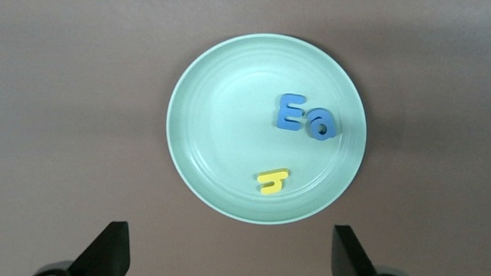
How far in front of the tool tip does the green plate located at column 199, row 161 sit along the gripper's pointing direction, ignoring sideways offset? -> 21.4cm
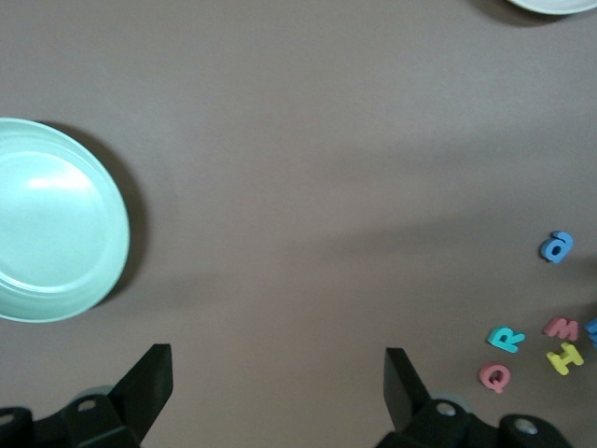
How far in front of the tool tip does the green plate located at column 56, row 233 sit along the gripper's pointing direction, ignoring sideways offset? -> 20.7cm
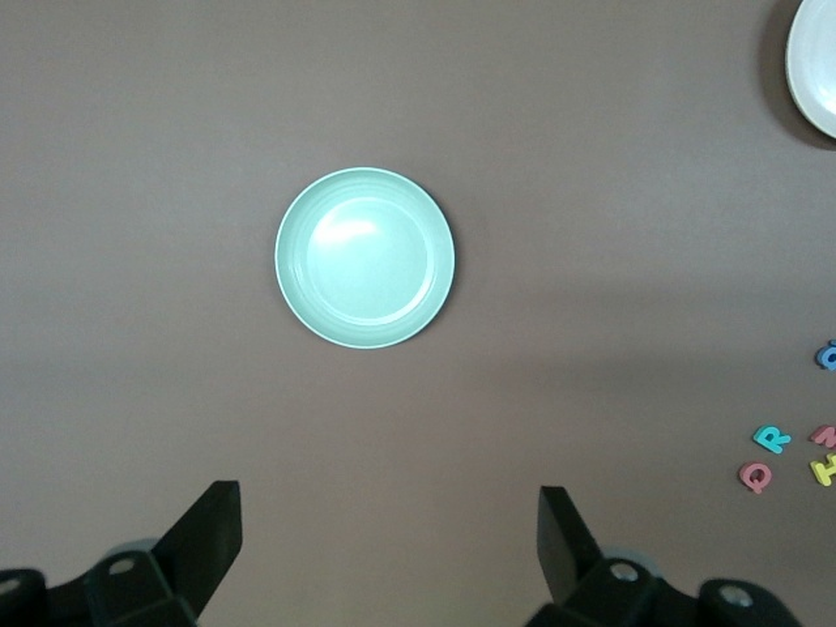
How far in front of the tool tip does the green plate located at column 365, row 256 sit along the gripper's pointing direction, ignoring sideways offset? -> 42.7cm
